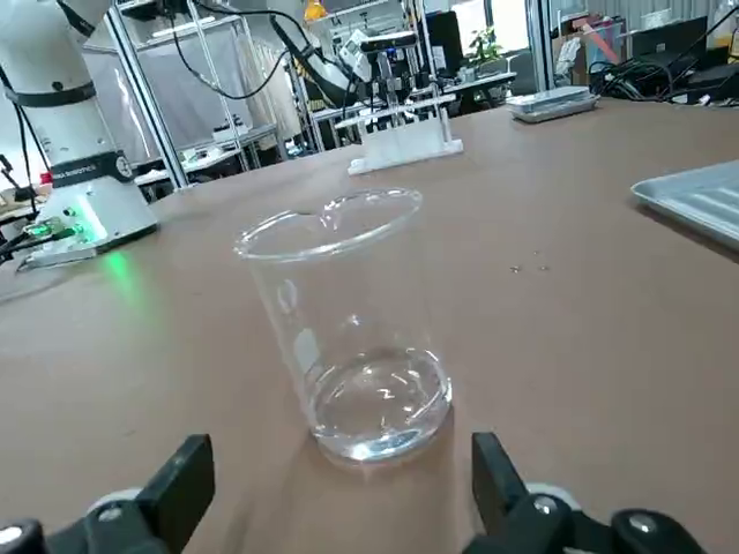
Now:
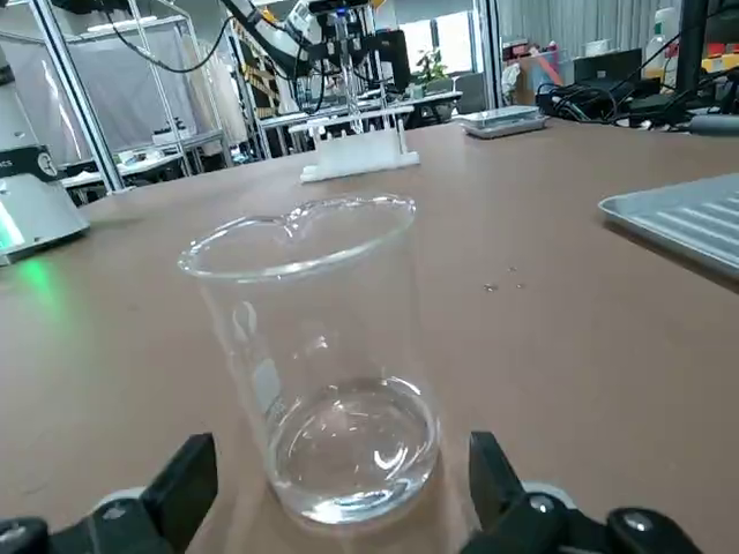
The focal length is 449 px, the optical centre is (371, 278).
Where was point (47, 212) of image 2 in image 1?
[125, 210]
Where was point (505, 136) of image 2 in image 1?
[552, 119]
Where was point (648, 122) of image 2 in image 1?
[706, 97]
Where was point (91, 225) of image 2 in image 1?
[161, 220]
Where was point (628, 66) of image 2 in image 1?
[690, 37]
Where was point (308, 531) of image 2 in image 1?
[339, 466]
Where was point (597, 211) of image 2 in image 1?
[630, 195]
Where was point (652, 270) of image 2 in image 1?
[675, 251]
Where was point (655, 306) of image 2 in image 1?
[670, 285]
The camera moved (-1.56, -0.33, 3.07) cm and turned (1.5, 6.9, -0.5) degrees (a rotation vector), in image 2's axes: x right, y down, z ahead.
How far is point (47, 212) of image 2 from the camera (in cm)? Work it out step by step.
Match in image 1: (125, 210)
Lens distortion: small
Corrected for the turn = (125, 210) rotated by (-1.5, -6.9, 0.5) degrees = (51, 215)
Shift in x = 51 - 47 = 4 px, too small to triangulate
Depth by eye ≈ 67.3 cm
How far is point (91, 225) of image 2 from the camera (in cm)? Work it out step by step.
Match in image 1: (161, 220)
Lens distortion: small
Corrected for the turn = (161, 220) rotated by (-1.5, -6.9, 0.5) degrees = (92, 226)
Shift in x = 92 - 91 = 1 px, too small to triangulate
Depth by eye ≈ 85.0 cm
